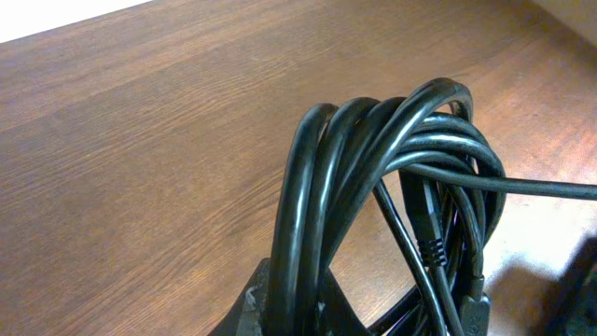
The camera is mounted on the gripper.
Which object lies further away from the lens, the point at (228, 24) or the point at (159, 205)? Answer in a sentence.
The point at (228, 24) is the farther one.

What's the distance to the point at (161, 295) from the camera position? No need to be exact. Tell me briefly.
Around 32 cm.

Okay, how far behind the point at (549, 308) does the point at (141, 15) sit? No need to be exact. Tell me briefly.
Around 11 cm deeper.

Give me the depth of the point at (179, 177). No need to be exact. Tell me briefly.
38 cm, roughly.

Tell me the distance between the point at (228, 24) and the point at (179, 177). No need to be exact. Tell me briefly.
About 29 cm, straight-line.

From the camera's point of view, is the point at (29, 77) more than 70 cm away?
no

